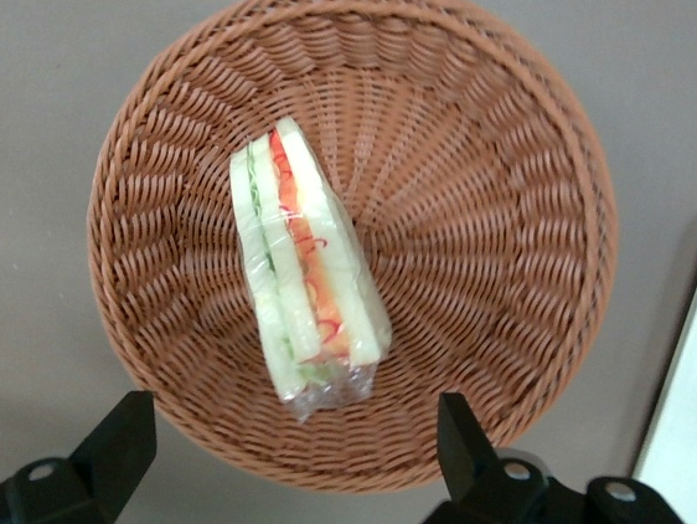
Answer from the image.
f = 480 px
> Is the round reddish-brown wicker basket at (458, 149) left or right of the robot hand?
right
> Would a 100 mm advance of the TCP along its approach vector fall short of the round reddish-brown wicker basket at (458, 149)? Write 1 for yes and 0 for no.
1
